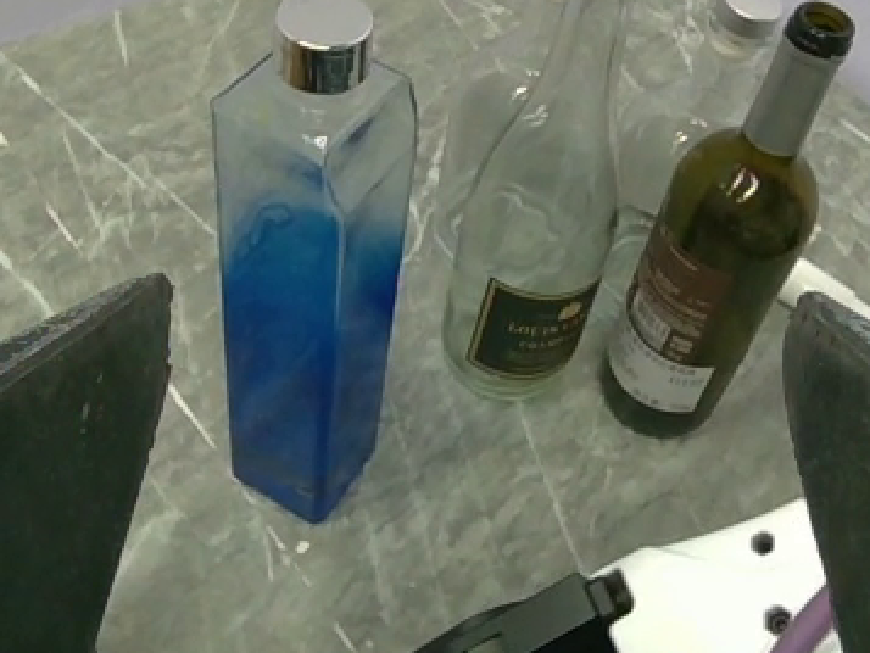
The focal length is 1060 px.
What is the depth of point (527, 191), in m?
0.517
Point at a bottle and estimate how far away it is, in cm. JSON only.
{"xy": [318, 113], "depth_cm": 36.8}
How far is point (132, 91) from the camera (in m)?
0.756
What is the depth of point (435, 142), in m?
0.773
